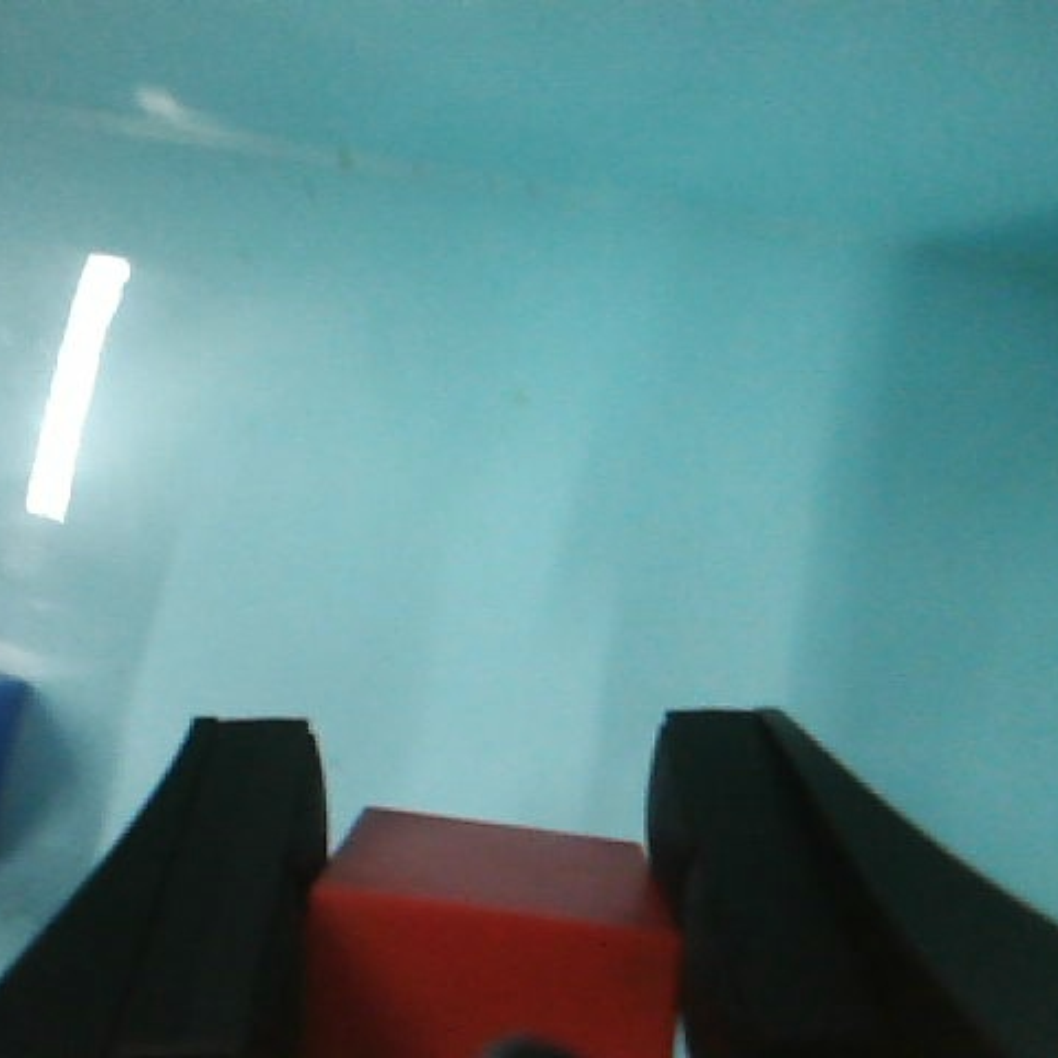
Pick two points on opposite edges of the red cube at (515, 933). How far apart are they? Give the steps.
Real size ≈ 2.9 cm
Edge pixels: (307, 933), (675, 933)
Size in pixels = 675 - 307 = 368 px
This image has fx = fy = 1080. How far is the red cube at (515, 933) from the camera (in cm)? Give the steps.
Depth = focal length × real size / size in pixels = 1080 × 2.9 / 368 = 8.5 cm
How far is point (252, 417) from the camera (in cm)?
19.7
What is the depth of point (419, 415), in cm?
19.5
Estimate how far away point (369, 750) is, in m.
0.188
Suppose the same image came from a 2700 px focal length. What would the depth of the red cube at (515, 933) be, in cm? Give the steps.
Depth = focal length × real size / size in pixels = 2700 × 2.9 / 368 = 21.3 cm
